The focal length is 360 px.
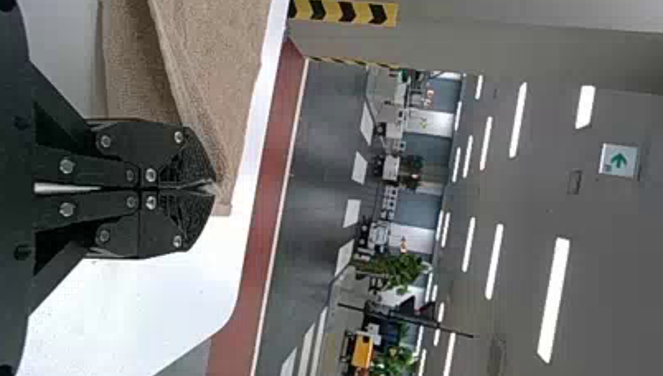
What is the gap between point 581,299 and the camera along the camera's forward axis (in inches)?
123.91

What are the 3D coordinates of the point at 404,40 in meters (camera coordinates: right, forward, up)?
(0.482, 2.339, 0.971)

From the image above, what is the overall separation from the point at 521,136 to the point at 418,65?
4.036 m

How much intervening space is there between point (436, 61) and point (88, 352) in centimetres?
271.5

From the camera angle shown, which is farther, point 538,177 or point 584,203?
point 538,177

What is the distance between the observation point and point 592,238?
3.137 m

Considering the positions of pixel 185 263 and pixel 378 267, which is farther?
pixel 378 267

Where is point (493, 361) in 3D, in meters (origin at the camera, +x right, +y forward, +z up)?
(2.360, 5.163, -2.531)

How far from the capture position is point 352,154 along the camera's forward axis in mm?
6399

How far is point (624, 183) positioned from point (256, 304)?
10.286 feet

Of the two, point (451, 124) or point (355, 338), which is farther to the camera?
point (451, 124)

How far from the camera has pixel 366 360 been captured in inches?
345.84

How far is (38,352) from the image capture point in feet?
0.789

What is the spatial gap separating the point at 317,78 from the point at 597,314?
323.6 centimetres

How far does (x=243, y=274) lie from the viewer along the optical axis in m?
2.620

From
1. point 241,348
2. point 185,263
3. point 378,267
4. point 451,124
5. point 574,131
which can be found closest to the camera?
point 185,263

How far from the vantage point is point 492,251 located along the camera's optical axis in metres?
6.359

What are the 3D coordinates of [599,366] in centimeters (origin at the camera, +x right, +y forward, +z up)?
(206.1, 272.6, -137.8)

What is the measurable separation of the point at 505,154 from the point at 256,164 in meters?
7.111

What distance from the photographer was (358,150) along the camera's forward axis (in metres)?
7.046

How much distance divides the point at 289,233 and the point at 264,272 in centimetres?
61.8

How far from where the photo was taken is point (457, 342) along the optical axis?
7.764 meters

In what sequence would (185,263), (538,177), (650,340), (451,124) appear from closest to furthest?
1. (185,263)
2. (650,340)
3. (538,177)
4. (451,124)
